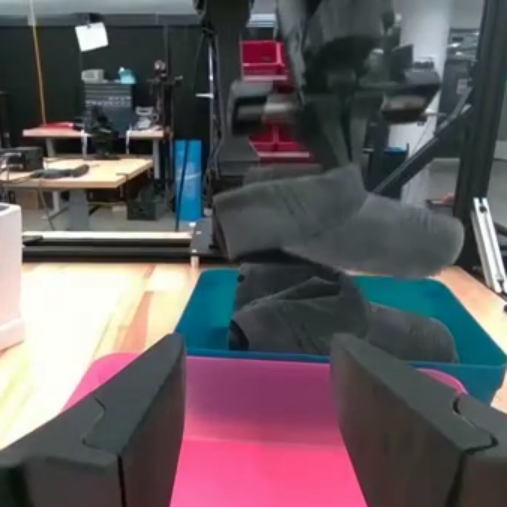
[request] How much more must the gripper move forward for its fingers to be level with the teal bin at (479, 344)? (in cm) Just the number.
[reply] 25.1
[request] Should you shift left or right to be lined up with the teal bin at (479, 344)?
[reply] right
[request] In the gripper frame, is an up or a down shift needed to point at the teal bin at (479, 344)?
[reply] down
